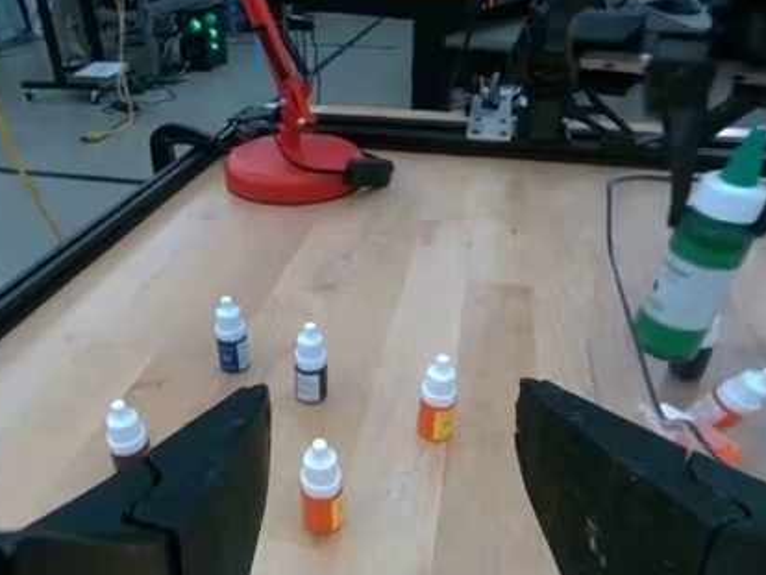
**Which way, right or left, should you tell someone standing in front of the camera and facing it to turn so the larger food coloring bottle @ (x=711, y=239) is straight ahead?**
Left

**If we keep only the pixel columns to the left of the larger food coloring bottle @ (x=711, y=239)'s center, is the small bottle @ (x=321, y=477)'s center kept?**
Yes

**If I push the white-capped bottle @ (x=230, y=322) from its left side, will it move away from the centre or toward the centre of the photo?**
Toward the centre

